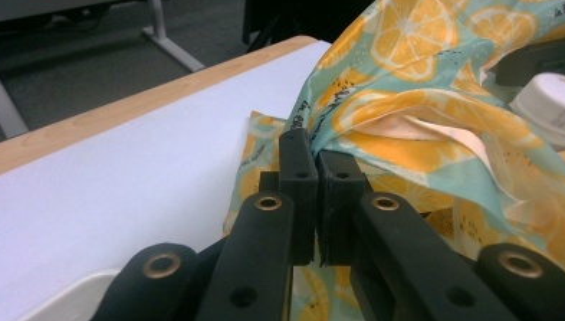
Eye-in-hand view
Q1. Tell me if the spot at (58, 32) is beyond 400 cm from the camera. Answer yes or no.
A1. No

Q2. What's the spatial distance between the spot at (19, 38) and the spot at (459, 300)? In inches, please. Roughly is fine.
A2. 84 in

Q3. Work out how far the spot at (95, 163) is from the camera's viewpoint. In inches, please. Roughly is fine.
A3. 11 in

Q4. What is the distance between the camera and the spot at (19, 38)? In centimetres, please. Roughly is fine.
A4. 158 cm

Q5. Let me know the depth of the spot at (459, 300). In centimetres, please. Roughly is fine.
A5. 5 cm

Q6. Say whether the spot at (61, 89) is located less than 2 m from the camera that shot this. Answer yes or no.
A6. Yes

